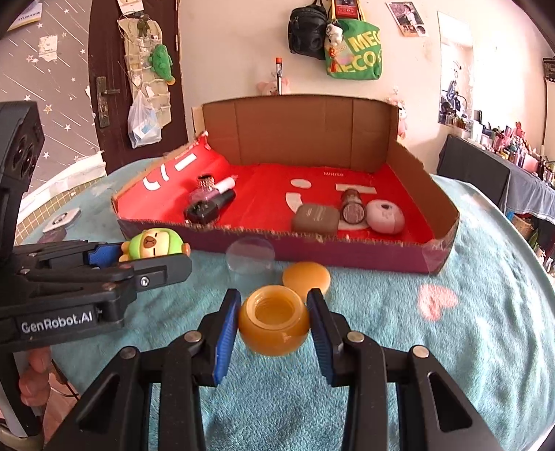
Depth to the surface at (192,286), please.
Approximately 0.184 metres.
is the surface at (399,190) closer than 0.1 metres to the camera
(Y/N)
N.
Okay, the surface at (194,81) versus the surface at (364,77): which one's closer to the camera?
The surface at (364,77).
How far does the camera sit from the surface at (270,70)?
Approximately 1.151 metres.
Estimate depth: the surface at (206,394).
Approximately 0.104 metres.
Compute the depth of the surface at (291,227) in camera coordinates.
Approximately 0.248 metres.
